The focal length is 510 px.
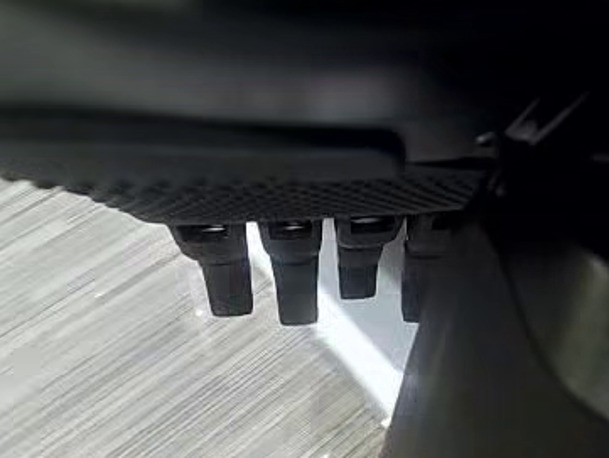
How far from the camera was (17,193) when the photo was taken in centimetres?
70.5

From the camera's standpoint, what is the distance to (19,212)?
687mm

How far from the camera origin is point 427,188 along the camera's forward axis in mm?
71

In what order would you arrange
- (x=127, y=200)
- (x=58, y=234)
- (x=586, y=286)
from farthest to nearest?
(x=58, y=234)
(x=127, y=200)
(x=586, y=286)

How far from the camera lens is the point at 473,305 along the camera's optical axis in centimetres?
6.0

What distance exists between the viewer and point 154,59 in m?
0.06

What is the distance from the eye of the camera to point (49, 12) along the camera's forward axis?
52 mm

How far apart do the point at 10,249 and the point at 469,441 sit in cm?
70.5

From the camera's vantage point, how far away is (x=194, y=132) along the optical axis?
0.06 m

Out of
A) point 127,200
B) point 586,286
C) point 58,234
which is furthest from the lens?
point 58,234

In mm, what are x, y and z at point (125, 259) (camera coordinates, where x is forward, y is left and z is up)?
(645, 219, -39)

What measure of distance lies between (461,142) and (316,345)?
0.52 metres

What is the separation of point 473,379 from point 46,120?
0.06m

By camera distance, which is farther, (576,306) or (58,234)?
(58,234)

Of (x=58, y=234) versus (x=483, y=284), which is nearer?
(x=483, y=284)

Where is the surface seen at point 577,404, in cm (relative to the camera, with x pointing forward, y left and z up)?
(5.0, -2.8, -1.8)

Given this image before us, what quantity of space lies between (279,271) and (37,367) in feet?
1.70

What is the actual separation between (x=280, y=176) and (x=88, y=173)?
2.4 cm

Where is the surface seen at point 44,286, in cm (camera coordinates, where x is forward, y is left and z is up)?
(62.4, 30.5, -6.9)

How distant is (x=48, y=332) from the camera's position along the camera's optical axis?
590 mm

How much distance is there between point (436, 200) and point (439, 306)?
0.02 m

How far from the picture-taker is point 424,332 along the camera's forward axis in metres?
0.07
